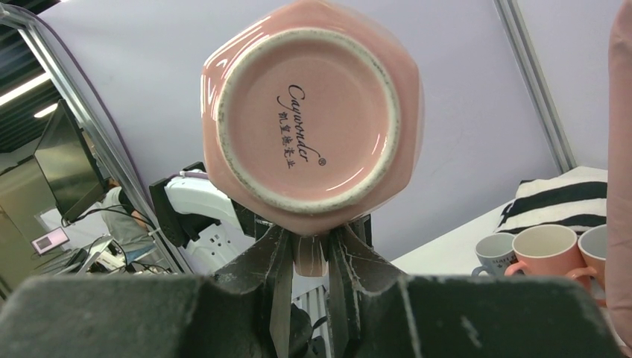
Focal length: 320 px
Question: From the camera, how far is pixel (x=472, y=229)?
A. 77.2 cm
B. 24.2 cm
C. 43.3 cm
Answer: A. 77.2 cm

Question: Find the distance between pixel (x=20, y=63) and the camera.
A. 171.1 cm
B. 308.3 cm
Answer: B. 308.3 cm

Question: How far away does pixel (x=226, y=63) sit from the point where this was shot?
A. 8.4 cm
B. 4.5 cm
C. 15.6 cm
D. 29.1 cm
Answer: A. 8.4 cm

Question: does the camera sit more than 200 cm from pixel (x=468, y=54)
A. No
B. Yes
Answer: A. No

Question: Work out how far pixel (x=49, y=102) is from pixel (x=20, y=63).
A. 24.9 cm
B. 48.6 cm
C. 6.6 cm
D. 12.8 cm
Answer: B. 48.6 cm

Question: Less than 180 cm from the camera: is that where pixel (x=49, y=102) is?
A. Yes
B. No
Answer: B. No

